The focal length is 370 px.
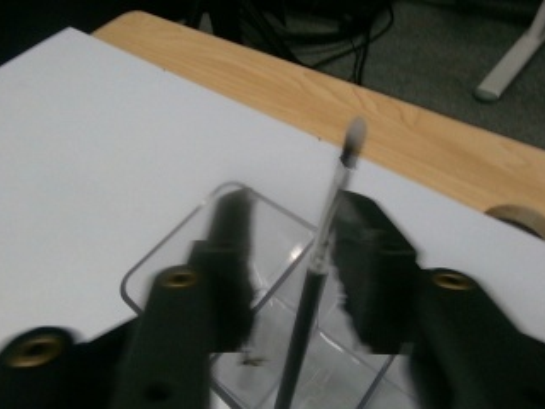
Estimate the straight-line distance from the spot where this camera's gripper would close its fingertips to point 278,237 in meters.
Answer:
0.141

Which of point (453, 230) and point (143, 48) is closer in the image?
point (453, 230)

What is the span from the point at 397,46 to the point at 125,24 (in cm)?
124.0

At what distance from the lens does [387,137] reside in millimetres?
325

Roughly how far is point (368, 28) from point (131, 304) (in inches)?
61.92

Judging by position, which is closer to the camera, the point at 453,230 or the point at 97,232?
the point at 453,230

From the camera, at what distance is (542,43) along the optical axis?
136.3 cm

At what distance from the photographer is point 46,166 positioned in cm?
31.9

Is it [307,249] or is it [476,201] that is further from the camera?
[476,201]

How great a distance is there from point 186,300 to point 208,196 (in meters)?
0.217

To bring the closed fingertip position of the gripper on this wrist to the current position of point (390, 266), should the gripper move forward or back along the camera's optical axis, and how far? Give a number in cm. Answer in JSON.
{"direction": "back", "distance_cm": 3.9}

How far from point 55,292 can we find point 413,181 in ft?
0.854

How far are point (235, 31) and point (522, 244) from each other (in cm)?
144.6

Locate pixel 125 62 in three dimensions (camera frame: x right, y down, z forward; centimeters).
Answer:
(-16.5, -15.9, 40.6)

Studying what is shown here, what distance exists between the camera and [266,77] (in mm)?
395

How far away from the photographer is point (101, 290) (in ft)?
0.794

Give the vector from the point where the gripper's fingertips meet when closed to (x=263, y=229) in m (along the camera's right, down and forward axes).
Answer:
(-0.011, 0.011, 0.145)

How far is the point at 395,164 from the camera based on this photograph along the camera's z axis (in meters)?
0.306

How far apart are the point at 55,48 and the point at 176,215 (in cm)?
32.9

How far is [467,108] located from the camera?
1.230 metres

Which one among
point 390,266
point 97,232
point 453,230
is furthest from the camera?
point 97,232

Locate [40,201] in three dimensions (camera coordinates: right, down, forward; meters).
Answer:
(-0.191, -0.002, 0.295)

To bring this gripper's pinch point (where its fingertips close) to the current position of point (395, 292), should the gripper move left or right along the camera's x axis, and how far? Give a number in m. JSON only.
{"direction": "right", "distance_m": 0.021}

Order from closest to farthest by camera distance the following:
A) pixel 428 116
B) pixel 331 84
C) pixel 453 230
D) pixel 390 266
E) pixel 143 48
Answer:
pixel 390 266 → pixel 453 230 → pixel 428 116 → pixel 331 84 → pixel 143 48

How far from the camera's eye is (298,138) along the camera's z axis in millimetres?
306

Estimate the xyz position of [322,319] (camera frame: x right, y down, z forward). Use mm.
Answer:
(29, 66, 213)

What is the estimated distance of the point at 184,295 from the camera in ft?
0.220
